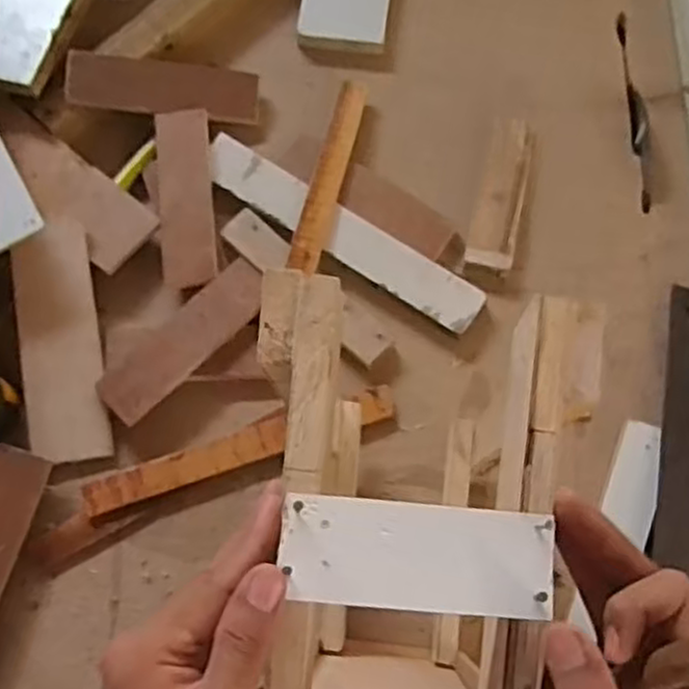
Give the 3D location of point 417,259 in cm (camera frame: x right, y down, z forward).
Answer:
(7.3, -8.1, 78.1)

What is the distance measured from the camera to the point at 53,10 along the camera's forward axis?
0.847m

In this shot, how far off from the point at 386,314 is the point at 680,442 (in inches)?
12.04

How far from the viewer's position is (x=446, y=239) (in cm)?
79.8

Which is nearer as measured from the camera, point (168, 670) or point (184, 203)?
point (168, 670)

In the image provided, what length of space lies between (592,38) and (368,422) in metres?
0.513

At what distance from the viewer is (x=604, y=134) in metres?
0.861

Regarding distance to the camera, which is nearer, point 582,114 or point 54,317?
point 54,317

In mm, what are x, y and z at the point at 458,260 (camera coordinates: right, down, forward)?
(115, -81, 788)

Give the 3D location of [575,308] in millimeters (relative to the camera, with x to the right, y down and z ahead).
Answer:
(109, -16, 366)

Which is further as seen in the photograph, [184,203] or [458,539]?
[184,203]

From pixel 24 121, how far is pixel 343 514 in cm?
66.8

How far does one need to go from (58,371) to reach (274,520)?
1.581 ft

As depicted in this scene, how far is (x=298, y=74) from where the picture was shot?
0.876m

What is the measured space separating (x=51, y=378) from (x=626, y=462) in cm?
54.5

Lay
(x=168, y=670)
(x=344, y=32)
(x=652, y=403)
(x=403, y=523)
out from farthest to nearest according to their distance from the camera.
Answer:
(x=344, y=32) → (x=652, y=403) → (x=403, y=523) → (x=168, y=670)

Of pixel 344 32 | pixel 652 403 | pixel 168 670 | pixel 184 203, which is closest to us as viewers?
pixel 168 670

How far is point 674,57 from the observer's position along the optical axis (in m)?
0.878

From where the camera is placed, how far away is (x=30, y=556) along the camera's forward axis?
0.690m

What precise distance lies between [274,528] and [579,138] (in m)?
0.677

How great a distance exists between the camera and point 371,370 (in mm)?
754

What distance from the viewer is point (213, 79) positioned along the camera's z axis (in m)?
0.849

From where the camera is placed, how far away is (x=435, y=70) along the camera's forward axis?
0.883 m
